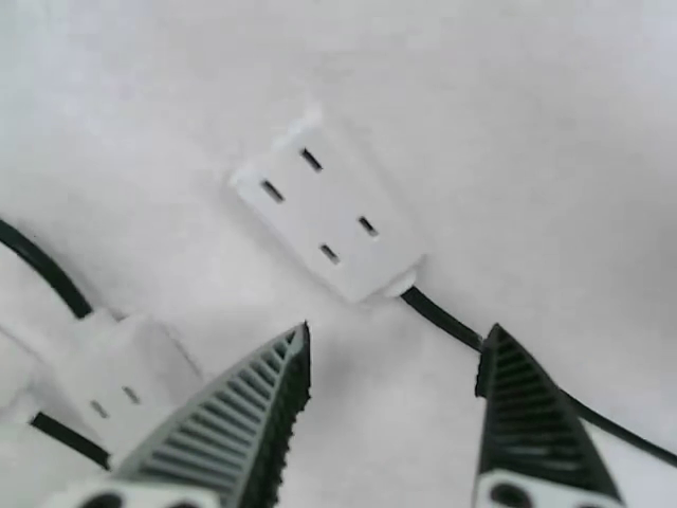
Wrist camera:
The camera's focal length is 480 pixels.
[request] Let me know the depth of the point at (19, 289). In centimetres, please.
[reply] 15.9 cm.
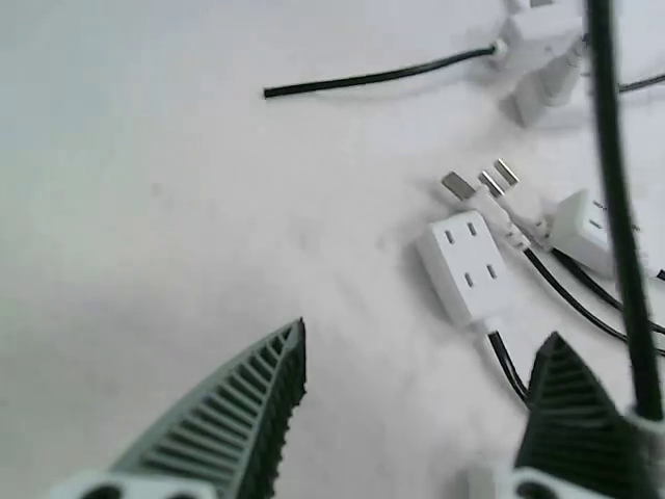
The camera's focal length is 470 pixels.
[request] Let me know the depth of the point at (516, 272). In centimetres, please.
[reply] 23.9 cm.
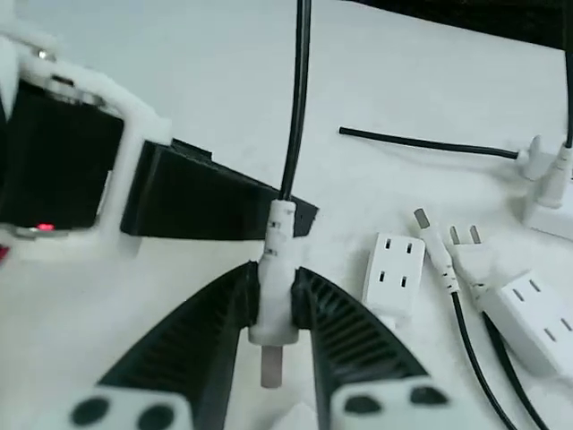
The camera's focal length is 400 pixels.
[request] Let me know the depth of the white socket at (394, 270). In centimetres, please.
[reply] 22.5 cm.
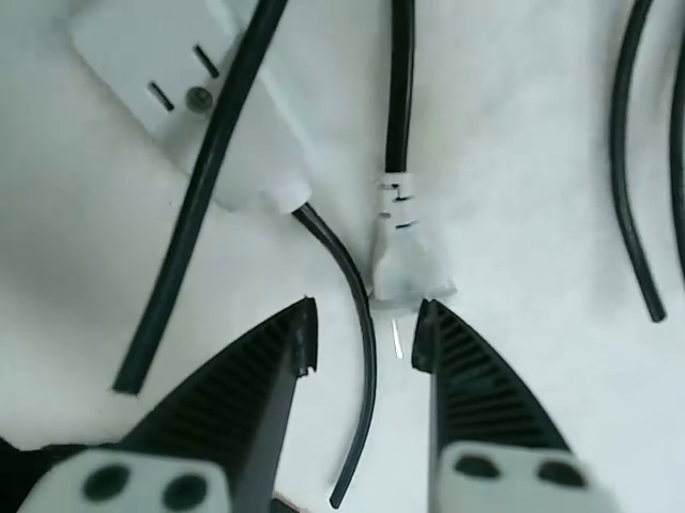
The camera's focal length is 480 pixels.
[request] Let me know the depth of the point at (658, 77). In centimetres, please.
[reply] 11.3 cm.
